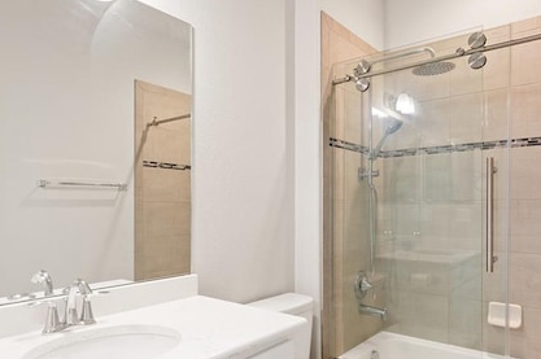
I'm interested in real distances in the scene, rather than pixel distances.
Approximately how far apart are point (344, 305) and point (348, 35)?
5.22 feet

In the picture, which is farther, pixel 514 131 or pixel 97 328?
pixel 514 131

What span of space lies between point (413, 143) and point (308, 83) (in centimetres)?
63

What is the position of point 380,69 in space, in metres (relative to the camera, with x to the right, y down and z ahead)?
(0.58, -0.57, 2.20)

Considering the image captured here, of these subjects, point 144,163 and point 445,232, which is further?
point 445,232

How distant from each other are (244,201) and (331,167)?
61 cm

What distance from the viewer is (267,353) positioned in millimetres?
1096

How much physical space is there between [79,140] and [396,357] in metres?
1.80

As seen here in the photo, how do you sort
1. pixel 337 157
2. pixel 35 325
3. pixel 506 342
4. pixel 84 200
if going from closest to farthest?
pixel 35 325
pixel 84 200
pixel 506 342
pixel 337 157

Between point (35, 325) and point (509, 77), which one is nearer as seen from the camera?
point (35, 325)

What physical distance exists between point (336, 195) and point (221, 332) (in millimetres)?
1327

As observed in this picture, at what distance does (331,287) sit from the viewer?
2.21m

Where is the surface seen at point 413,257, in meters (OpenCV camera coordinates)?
(0.75, 0.41, 2.11)

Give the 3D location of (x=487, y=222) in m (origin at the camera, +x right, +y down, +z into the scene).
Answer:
(1.02, 0.21, 1.91)

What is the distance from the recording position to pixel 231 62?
6.10 feet

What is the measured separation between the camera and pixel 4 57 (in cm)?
112

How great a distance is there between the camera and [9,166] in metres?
1.11

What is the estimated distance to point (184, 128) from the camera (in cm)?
161

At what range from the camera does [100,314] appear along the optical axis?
123 centimetres

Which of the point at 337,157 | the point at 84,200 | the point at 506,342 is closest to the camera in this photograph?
the point at 84,200

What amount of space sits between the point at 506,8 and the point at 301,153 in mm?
1474

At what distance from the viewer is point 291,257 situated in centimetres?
220

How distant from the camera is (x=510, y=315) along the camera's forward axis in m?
2.21
